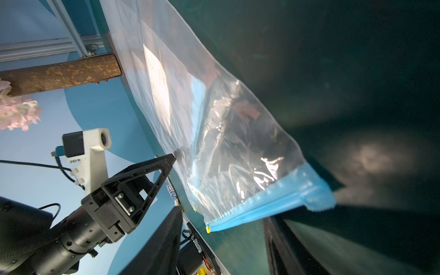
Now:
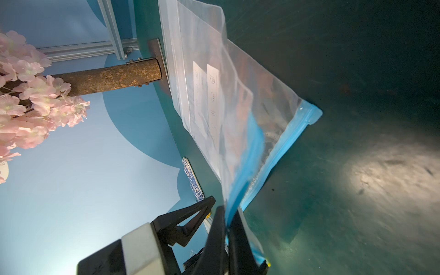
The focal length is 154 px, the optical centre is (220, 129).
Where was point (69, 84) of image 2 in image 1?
[8, 83]
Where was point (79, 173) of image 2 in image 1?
[40, 180]
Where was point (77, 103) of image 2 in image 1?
[19, 103]
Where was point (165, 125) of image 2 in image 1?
[136, 124]
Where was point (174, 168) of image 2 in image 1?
hidden
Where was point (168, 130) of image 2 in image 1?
[140, 129]
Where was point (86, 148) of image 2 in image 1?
[48, 153]
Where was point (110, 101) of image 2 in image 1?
[74, 101]
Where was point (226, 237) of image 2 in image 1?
on the gripper
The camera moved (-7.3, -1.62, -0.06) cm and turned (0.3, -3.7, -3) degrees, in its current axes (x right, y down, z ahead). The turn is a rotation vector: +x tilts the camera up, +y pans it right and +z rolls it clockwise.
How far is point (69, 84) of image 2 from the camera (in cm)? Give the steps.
In image 1: (8, 83)
Lens distortion: small
Corrected for the turn = (8, 83) rotated by (-0.3, 3.7, 3) degrees = (37, 78)
Disparity in x = 37 − 69 = -32 px
Pixels from centre = 37 − 220 = -183 px
Depth = (focal length × move right − pixels from centre × move ahead) ÷ disparity = (154 × (-7.3) − (-183) × (-0.06)) ÷ (-32) = (-1124.2 − 10.98) ÷ (-32) = -1135.18 ÷ (-32) = 35.5 cm
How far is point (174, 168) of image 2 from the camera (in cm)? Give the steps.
In image 1: hidden, so can't triangulate
Depth by eye ≈ 74.1 cm
